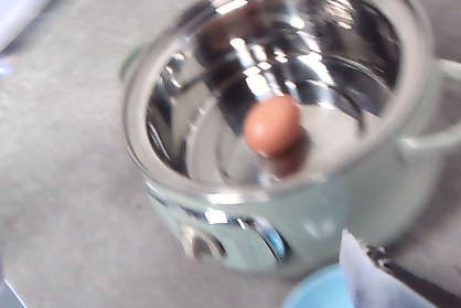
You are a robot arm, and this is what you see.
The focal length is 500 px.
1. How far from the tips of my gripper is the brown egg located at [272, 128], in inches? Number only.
11.5
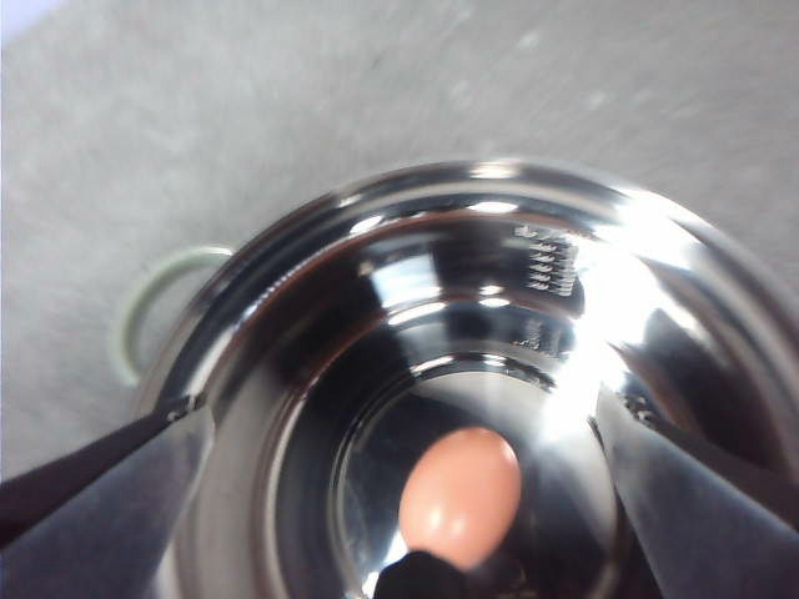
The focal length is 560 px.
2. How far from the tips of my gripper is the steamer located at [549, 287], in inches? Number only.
5.4
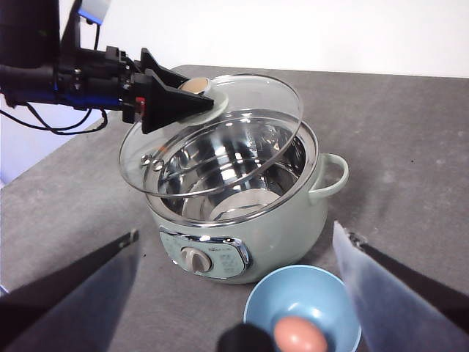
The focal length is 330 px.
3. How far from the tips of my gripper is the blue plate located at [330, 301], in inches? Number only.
11.5
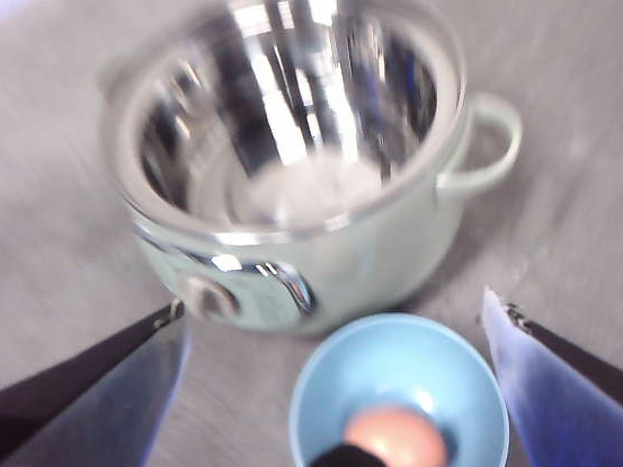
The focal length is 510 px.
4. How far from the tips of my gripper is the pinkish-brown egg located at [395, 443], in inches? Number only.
7.6
